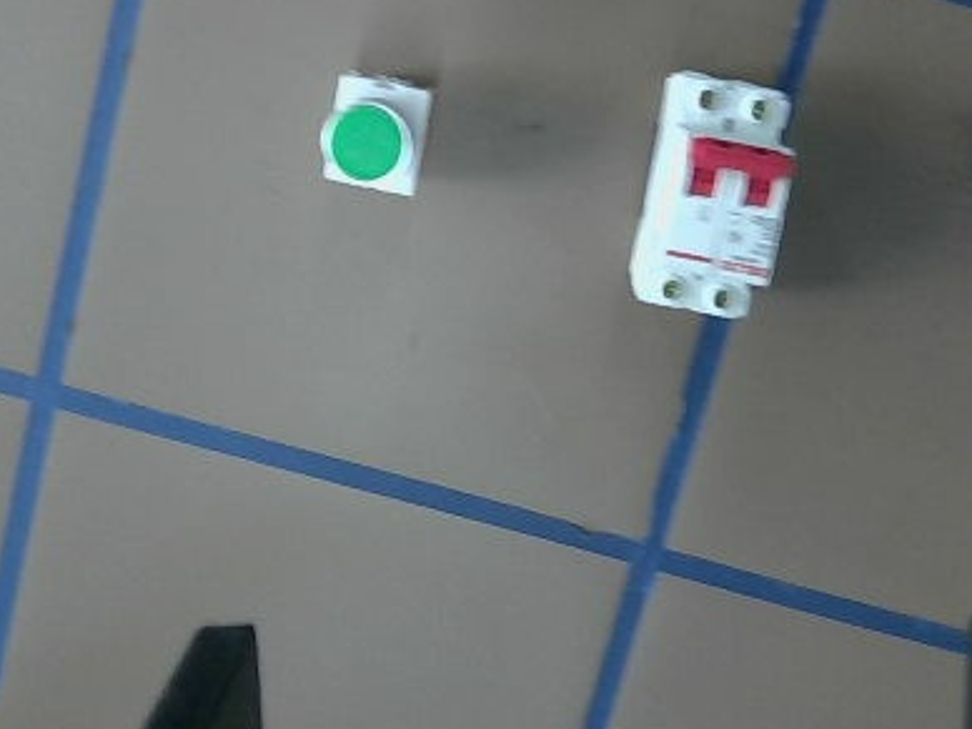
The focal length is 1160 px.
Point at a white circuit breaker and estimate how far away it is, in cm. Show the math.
Pixel: (720, 161)
Edge pixels: (694, 309), (738, 80)
Span in pixels = sqrt((738 - 694)**2 + (309 - 80)**2) = 233 px
Actual span ~ 7.7 cm
Distance = focal length * actual span / span in pixels = 1160 * 7.7 / 233 = 38.3 cm
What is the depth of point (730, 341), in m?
0.44
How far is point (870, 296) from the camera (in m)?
0.43
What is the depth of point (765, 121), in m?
0.38
